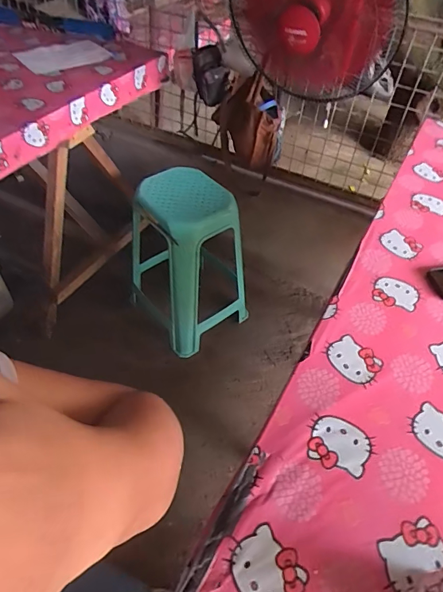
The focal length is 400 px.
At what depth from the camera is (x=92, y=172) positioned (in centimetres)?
157.4

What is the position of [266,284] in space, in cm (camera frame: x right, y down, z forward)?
(21.2, -5.3, 189.3)

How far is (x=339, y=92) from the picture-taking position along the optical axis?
1.293 m

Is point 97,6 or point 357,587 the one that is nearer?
point 357,587

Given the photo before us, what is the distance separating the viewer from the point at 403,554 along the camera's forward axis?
46.1 cm

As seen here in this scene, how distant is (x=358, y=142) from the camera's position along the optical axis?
1.428m

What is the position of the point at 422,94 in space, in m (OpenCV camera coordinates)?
(0.626, -0.628, 1.256)

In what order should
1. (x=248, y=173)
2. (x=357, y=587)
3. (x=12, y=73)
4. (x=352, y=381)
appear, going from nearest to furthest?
(x=357, y=587) → (x=352, y=381) → (x=12, y=73) → (x=248, y=173)

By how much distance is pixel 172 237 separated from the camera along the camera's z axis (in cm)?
128.1

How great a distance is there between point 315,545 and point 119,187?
4.716 feet

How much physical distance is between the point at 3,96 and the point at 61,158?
24.1 cm

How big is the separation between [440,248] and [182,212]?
0.765m

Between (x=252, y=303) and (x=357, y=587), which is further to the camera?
(x=252, y=303)

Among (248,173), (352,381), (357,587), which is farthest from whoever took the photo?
(248,173)

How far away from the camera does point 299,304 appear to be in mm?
1815

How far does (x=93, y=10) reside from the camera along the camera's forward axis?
188.0 centimetres

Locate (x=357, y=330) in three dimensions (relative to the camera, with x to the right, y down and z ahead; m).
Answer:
(0.228, 0.058, 0.673)

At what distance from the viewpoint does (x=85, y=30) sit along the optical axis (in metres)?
1.614

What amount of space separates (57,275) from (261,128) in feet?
3.318

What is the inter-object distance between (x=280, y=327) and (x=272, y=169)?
65.9 cm

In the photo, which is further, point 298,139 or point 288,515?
point 298,139

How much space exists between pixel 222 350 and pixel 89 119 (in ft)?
3.234

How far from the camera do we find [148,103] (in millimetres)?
1761
